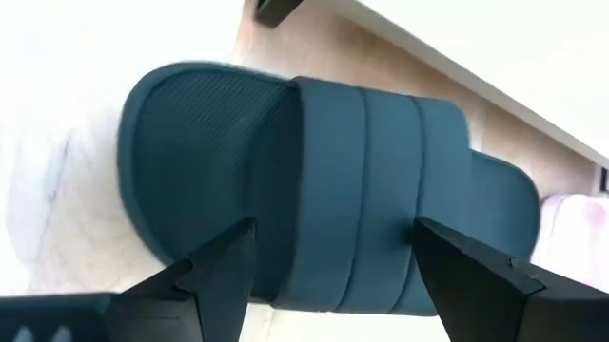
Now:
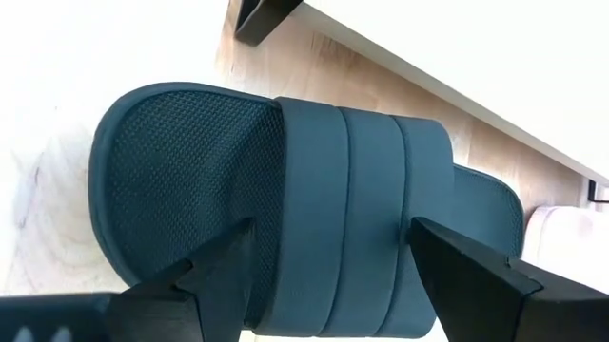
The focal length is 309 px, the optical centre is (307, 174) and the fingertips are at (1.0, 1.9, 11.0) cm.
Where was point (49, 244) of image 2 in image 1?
[77, 218]
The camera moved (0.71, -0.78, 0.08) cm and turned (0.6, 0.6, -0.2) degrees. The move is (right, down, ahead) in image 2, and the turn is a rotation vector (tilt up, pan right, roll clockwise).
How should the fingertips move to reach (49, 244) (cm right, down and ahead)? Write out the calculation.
In image 1: (77, 218)
Lens distortion: small
Corrected for the turn = (77, 218) rotated by (-0.6, -0.6, 0.2) degrees = (71, 221)
Shift in y = 221 - 244 = -23 px
Pixels from centre = 221 - 174 = 47 px
Depth = (focal length * move down - pixels from centre * move ahead) / shift = (309 * (-0.78) - 47 * 0.08) / (-23) = (-241.02 - 3.76) / (-23) = -244.78 / (-23) = 10.6 cm
Right of the camera: about -9.0 cm
Down from the camera: about 2.5 cm
Offset = (right, down, depth) - fingertips = (-9.0, 2.5, 10.6) - (1.0, 1.9, 11.0) = (-10.0, 0.6, -0.4) cm
Between the fingers? no
